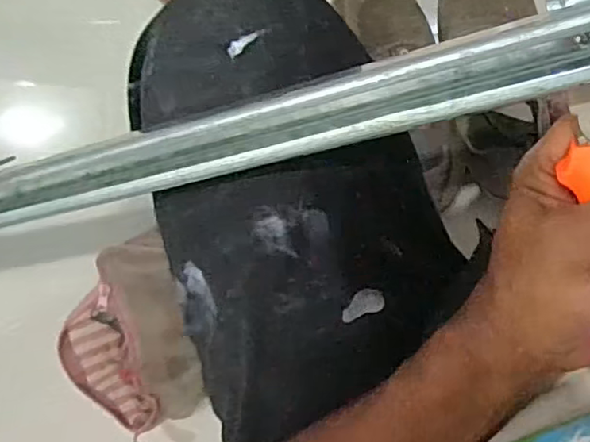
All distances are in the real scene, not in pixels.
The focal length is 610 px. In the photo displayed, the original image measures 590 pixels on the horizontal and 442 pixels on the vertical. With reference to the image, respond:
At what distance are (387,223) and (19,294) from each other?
41.53 inches

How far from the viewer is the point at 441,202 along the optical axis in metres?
0.665

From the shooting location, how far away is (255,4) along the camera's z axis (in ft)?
1.083

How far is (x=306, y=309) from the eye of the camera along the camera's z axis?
0.337 meters

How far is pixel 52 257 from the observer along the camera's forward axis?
132.7cm

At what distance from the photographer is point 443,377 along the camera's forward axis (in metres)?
0.288

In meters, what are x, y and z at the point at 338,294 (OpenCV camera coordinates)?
(0.026, 0.038, 0.340)

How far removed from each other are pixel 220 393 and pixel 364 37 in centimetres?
42.3

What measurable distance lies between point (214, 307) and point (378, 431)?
114mm

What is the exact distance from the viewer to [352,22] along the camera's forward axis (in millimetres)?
660

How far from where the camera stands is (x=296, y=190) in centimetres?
32.5

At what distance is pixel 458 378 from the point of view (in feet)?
0.931

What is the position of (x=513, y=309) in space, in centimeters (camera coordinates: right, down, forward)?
(9.6, 3.9, 26.4)

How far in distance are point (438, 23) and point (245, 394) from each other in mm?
458

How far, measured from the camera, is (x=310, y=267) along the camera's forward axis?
333 millimetres

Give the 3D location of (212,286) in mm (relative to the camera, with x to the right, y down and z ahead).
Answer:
(-39, 32, 353)
